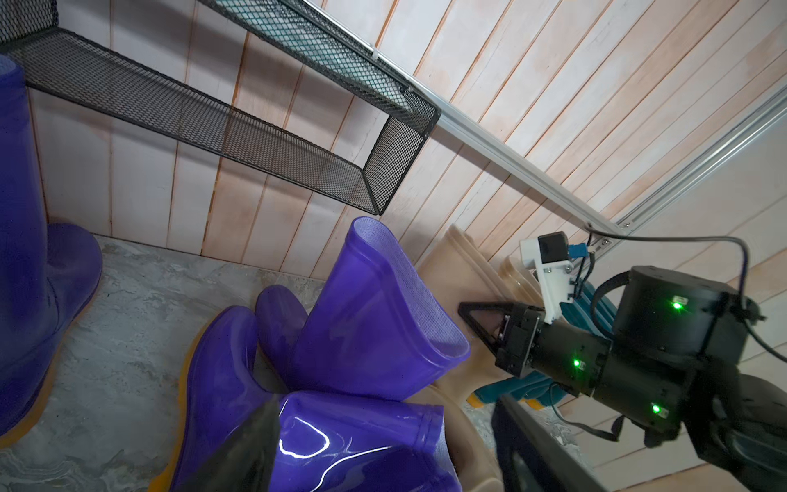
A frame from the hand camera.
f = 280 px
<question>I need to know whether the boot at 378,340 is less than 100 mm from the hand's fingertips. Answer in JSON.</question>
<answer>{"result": false}</answer>
